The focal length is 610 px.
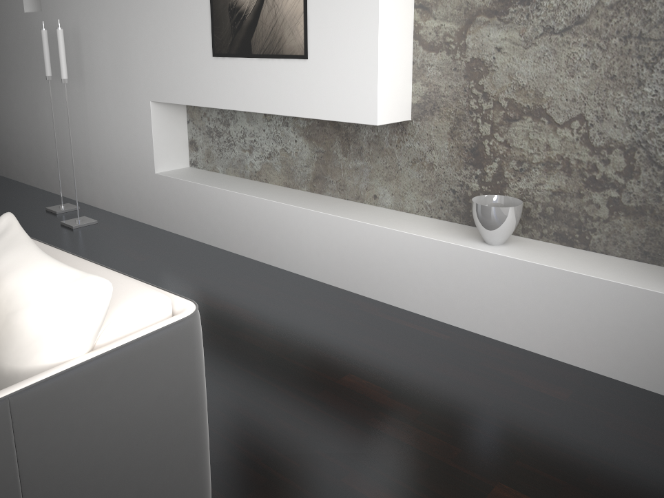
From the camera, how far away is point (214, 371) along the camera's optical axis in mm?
2438

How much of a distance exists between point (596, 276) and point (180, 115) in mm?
2916

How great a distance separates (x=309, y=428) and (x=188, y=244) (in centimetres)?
207

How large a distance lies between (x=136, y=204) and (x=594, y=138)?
3.12 meters

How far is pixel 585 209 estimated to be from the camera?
253cm

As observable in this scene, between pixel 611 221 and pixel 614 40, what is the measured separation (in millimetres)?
724

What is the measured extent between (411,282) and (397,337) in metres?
0.31

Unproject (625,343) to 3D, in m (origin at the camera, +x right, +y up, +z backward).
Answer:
(1.09, -0.35, -2.30)

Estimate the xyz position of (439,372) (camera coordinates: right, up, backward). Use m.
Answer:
(0.42, -0.47, -2.42)

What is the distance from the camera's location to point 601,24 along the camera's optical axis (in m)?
2.29

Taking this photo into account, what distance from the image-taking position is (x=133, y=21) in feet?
12.6

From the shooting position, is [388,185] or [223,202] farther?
[223,202]

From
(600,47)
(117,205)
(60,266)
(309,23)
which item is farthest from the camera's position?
(117,205)

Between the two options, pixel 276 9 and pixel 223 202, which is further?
pixel 223 202

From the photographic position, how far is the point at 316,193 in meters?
3.53

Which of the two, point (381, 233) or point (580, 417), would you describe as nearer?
point (580, 417)

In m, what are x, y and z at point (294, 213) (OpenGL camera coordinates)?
(-0.20, 0.20, -3.29)

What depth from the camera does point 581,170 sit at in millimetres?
2499

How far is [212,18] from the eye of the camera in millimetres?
3324

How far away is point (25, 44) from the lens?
4.88 metres

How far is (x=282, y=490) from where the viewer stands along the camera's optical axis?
6.00ft

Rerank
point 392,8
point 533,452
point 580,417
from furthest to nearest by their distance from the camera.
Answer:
point 392,8 → point 580,417 → point 533,452

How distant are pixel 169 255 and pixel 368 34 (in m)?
1.83
